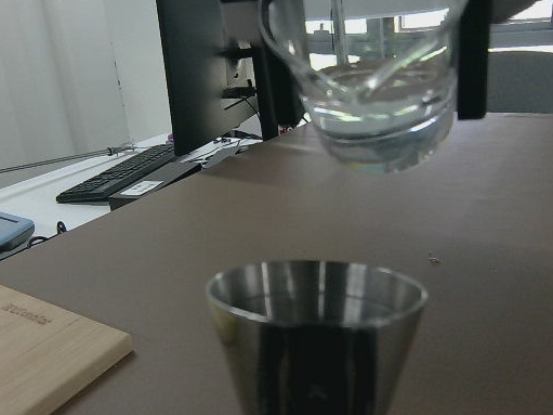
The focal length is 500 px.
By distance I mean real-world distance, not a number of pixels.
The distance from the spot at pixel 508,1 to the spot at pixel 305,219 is 56.1 centimeters.
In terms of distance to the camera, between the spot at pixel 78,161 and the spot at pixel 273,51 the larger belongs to the spot at pixel 78,161.
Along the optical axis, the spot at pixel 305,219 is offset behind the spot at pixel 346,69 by 55.6 centimeters.
